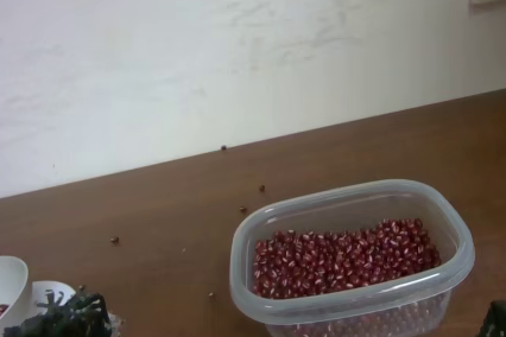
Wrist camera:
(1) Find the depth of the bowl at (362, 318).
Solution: Looks like 240 mm.
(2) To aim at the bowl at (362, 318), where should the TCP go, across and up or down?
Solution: Move 39 mm right and 111 mm down.
